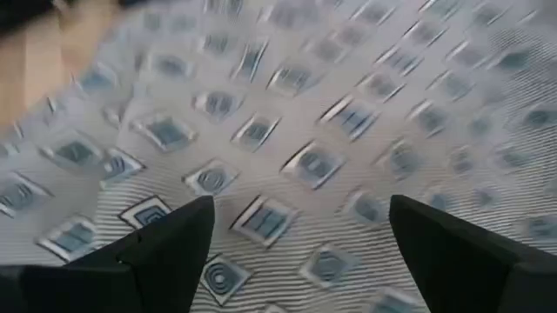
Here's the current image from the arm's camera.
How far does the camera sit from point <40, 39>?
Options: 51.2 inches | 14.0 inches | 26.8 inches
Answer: 14.0 inches
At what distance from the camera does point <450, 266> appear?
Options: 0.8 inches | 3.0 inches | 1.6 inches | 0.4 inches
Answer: 3.0 inches
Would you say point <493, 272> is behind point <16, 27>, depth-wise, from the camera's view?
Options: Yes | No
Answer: No
